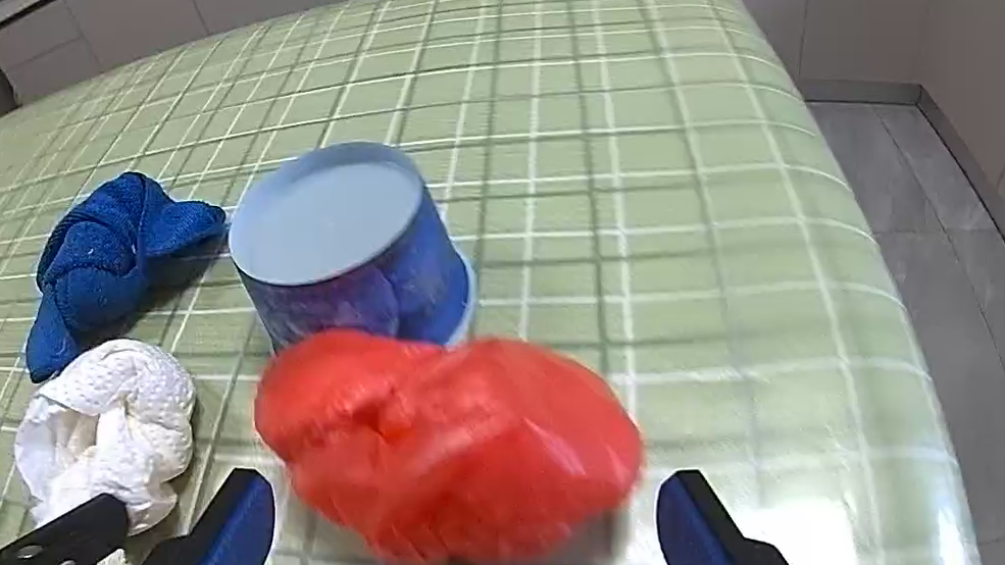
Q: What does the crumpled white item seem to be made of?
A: It seems to be made of soft, textured paper, like a paper towel.
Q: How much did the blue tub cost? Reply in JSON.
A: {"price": null, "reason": "The photo doesn't show what it cost."}
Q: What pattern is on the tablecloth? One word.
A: Checked
Q: Measure the width of the red plastic bag at (450,451) from the image. Answer in metres. Just the number.
A: 0.053
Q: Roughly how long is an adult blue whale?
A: About 25 metres
